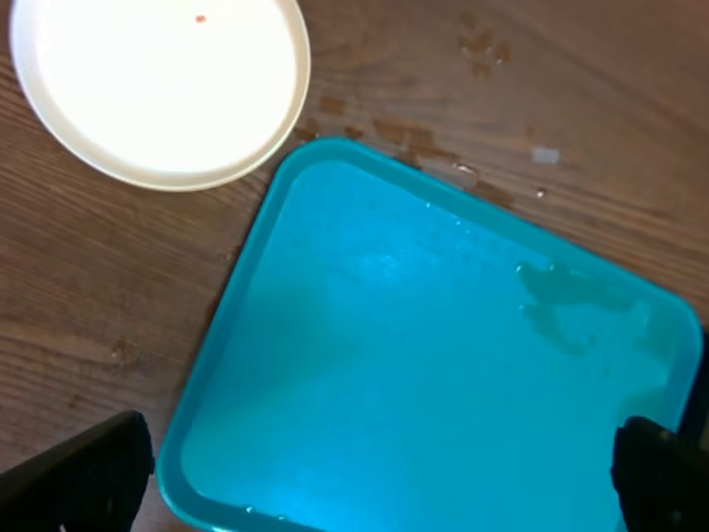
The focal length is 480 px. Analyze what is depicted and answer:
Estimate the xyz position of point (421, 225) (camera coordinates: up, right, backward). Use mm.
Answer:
(33, 55, -386)

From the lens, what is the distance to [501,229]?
1.295 feet

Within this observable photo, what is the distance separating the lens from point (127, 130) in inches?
13.56

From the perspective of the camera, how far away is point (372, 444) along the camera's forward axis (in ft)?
1.25

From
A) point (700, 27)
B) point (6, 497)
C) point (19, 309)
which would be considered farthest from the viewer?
point (700, 27)

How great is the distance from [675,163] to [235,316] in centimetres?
42.0

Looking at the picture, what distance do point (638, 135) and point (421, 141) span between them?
8.32 inches

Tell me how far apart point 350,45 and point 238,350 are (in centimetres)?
25.1

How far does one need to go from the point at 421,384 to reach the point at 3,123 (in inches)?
13.88

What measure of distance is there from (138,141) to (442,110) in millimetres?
232

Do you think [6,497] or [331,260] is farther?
[331,260]

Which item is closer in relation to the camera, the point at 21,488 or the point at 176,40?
the point at 21,488

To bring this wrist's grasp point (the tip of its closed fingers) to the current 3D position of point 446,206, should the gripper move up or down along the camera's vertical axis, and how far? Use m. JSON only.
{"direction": "up", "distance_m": 0.083}

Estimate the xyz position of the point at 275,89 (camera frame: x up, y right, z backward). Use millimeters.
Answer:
(126, -56, -345)

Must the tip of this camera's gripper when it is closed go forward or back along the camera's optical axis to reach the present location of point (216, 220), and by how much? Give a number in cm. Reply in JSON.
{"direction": "forward", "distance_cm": 26.5}

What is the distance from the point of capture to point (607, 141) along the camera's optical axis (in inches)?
16.50

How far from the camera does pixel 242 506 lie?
0.36 m

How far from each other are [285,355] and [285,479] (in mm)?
95

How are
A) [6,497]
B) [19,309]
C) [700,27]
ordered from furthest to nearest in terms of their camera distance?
[700,27], [19,309], [6,497]

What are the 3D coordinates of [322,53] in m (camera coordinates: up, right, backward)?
(0.164, -0.024, -0.373)

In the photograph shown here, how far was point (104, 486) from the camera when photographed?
0.08 meters

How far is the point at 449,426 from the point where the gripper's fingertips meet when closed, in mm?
321

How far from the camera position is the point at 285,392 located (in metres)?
0.37

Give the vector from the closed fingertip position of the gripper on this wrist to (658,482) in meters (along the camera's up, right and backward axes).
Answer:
(-0.003, 0.047, 0.017)

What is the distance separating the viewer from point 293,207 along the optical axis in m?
0.37

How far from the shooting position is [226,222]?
36.1 centimetres
